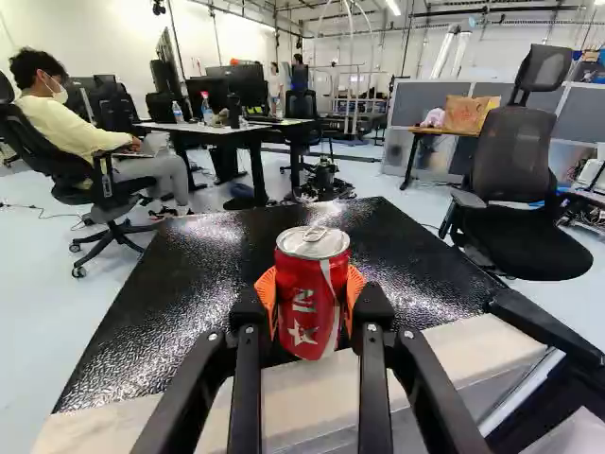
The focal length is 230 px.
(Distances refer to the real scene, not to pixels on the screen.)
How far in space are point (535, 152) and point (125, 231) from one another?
2622mm

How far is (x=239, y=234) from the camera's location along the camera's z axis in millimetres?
378

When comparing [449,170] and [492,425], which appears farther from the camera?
[449,170]

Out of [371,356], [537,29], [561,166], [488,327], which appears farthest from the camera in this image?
[537,29]

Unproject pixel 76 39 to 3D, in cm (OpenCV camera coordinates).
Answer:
(-453.1, -378.4, 404.4)

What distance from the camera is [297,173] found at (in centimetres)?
254.7

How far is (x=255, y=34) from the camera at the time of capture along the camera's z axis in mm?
6075

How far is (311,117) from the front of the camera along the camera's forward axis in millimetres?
2510

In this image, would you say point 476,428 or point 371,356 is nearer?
point 476,428

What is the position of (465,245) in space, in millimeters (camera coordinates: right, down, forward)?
(790, 47, 1153)

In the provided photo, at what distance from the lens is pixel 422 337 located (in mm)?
122

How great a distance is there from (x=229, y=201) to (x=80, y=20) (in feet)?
17.528

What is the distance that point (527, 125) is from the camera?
1071 mm

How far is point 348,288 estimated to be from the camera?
16.2cm

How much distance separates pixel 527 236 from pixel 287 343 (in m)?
1.335

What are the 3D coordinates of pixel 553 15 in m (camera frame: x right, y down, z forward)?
(5.777, -5.276, 4.933)

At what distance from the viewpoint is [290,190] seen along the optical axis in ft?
9.193

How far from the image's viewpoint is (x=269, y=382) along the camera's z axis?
0.181 m

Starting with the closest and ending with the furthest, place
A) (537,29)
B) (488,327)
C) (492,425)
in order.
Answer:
(488,327) → (492,425) → (537,29)

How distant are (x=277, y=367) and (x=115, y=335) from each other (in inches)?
6.39

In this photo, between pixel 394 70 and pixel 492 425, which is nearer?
pixel 492 425

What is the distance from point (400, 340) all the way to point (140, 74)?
7.300 m

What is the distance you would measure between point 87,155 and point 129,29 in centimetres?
592.3
